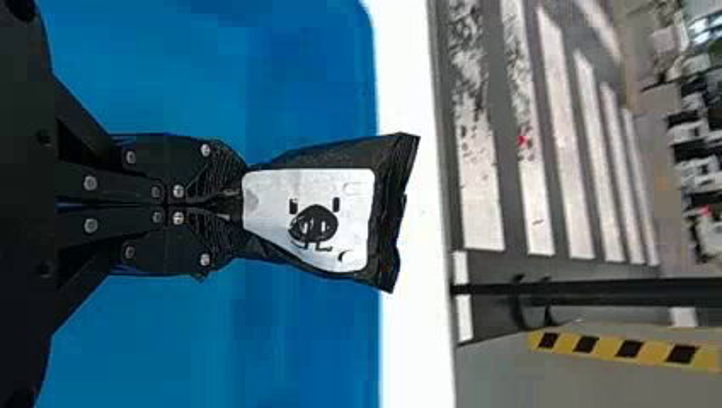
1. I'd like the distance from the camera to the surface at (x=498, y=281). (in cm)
about 199 cm
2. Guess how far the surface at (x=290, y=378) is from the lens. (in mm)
about 251 mm
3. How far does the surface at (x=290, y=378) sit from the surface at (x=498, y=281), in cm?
about 192 cm
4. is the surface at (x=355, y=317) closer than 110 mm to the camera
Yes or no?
no
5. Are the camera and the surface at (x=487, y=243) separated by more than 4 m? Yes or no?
no
